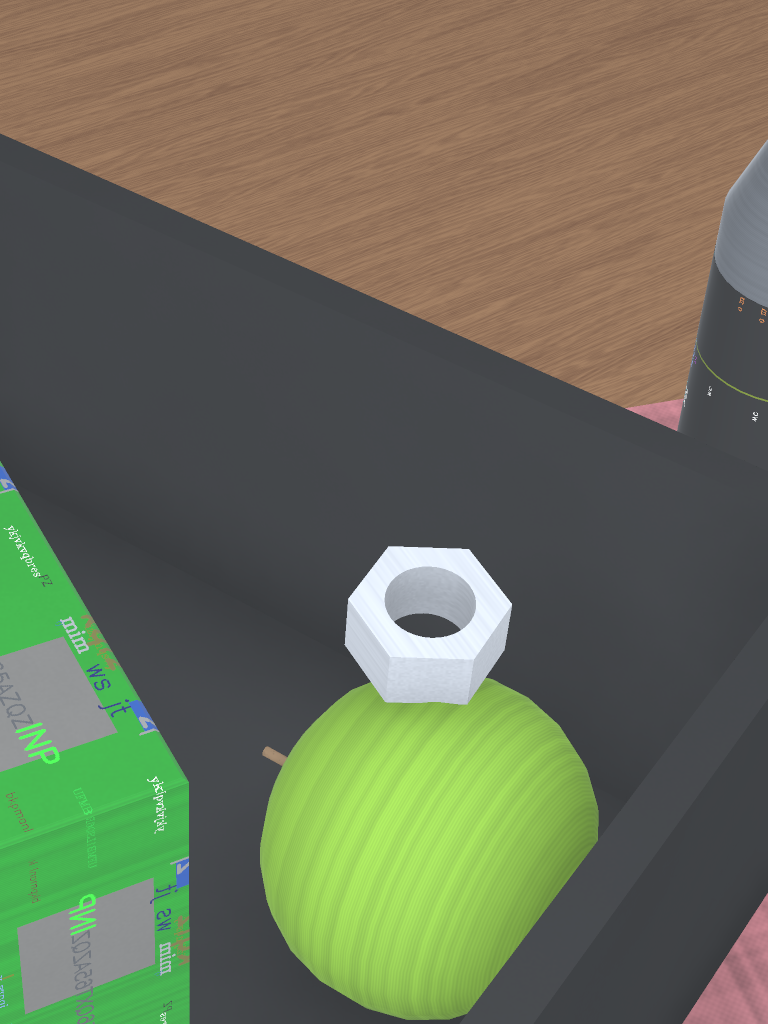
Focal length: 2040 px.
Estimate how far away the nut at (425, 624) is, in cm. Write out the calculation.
Real span: about 3.6 cm
Endpoints: (346, 622), (507, 628)
Apparent span = sqrt((507 - 346)^2 + (628 - 622)^2) = 161 px
Distance from the camera = focal length * real span / apparent span = 2040 * 3.6 / 161 = 45.6 cm
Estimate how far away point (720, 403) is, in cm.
59.1
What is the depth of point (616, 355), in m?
1.827
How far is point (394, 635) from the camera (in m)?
0.452
